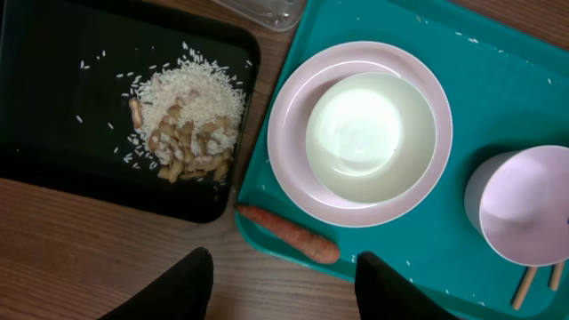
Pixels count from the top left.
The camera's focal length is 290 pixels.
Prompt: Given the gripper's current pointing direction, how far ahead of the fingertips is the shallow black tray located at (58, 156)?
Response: 8.0 inches

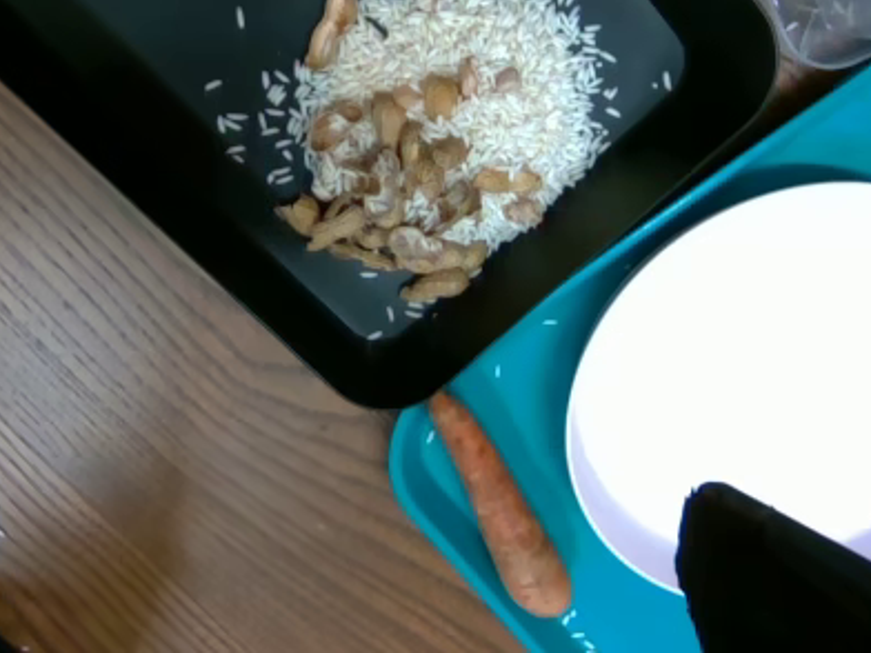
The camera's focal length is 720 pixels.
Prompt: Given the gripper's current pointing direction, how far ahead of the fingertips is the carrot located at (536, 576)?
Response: 5.4 inches

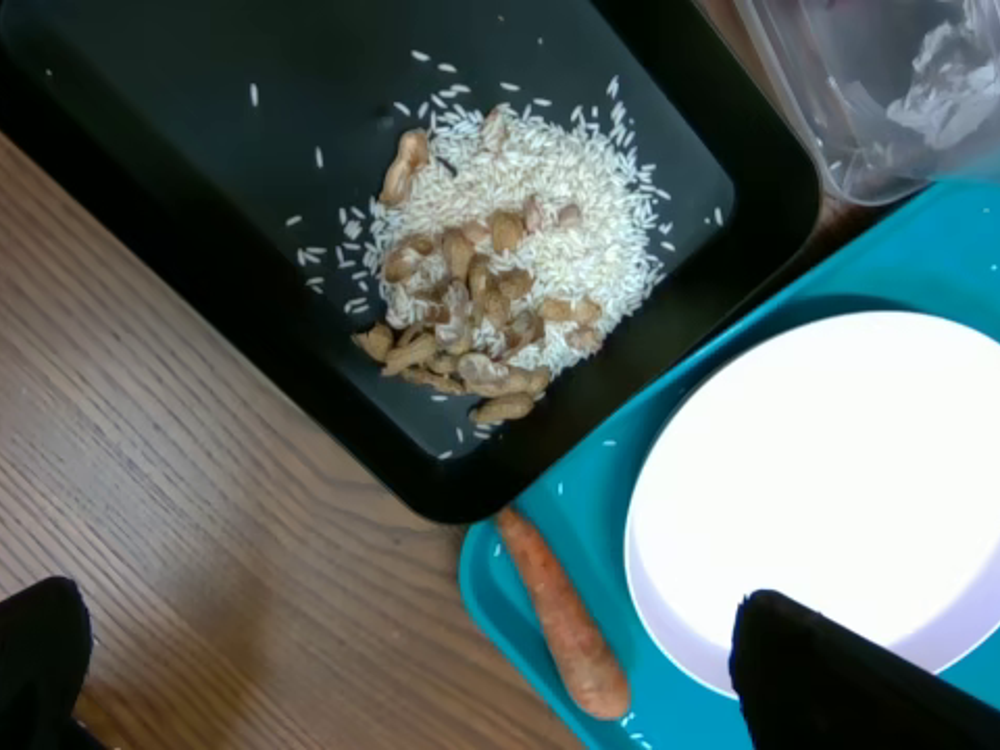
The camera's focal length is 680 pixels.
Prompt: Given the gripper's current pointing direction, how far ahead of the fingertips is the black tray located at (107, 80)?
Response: 7.8 inches

